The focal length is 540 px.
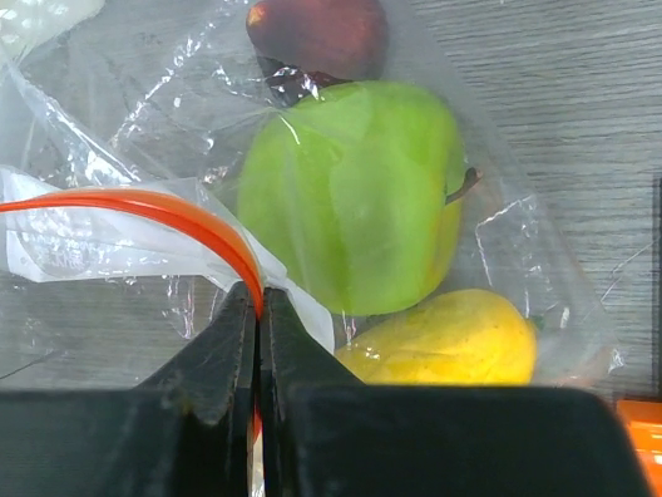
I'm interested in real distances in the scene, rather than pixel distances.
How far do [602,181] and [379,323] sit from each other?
103 mm

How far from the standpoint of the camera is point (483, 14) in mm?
214

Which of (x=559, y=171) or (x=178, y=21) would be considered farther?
(x=178, y=21)

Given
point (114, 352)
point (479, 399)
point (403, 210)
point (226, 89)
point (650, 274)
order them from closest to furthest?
point (479, 399), point (403, 210), point (650, 274), point (226, 89), point (114, 352)

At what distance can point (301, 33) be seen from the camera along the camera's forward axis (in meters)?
0.227

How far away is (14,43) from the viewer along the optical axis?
0.236m

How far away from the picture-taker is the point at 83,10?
237mm

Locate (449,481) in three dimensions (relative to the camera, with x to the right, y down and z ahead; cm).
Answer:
(0.7, 1.4, 3.3)

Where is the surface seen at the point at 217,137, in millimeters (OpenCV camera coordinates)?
(-51, -50, 238)

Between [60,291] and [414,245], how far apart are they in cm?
19.5

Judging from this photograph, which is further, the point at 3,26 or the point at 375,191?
the point at 3,26

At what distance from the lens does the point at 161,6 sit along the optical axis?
0.787ft

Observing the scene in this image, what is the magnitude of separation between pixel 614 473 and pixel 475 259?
0.636 feet

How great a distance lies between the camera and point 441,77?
0.219 m

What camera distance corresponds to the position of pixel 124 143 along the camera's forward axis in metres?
0.247

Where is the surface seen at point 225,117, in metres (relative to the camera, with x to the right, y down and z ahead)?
(-0.048, -0.059, 0.238)

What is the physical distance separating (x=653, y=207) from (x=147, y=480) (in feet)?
0.724

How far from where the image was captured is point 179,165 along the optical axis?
0.241 metres

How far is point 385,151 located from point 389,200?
15 millimetres

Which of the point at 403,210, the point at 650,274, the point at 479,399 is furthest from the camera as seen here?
the point at 650,274

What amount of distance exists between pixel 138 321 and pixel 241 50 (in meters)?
0.137

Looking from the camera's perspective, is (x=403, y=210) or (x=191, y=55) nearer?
(x=403, y=210)

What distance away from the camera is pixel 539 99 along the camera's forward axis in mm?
213
